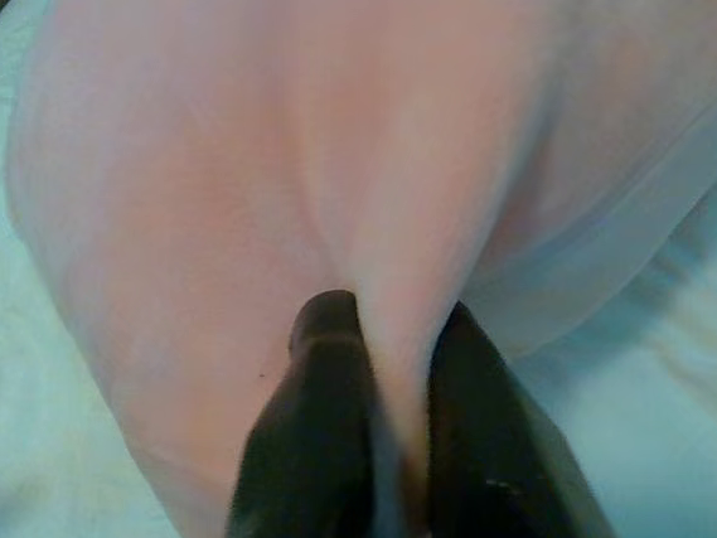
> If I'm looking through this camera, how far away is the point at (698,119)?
10.3cm
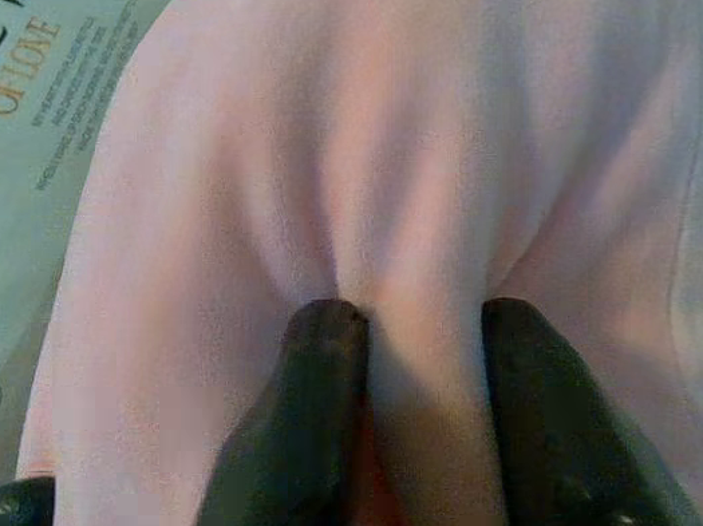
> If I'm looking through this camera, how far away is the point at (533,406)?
6.4cm
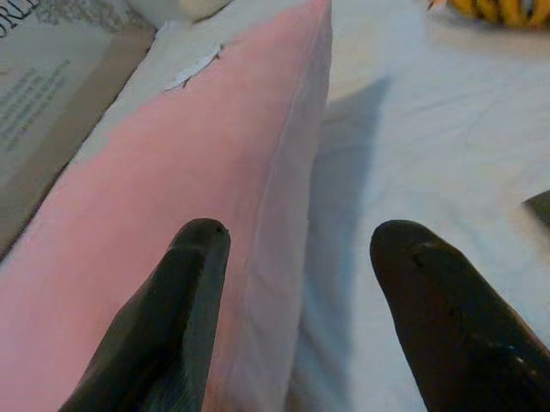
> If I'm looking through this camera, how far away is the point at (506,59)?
28.7cm
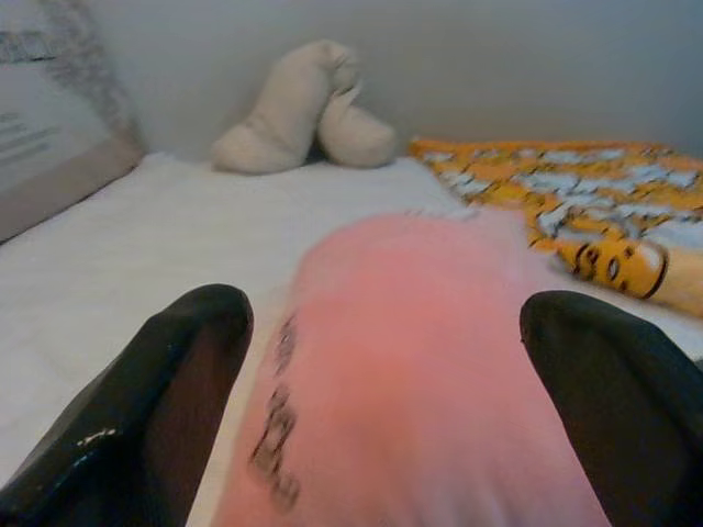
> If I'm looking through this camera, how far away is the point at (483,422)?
20.9cm
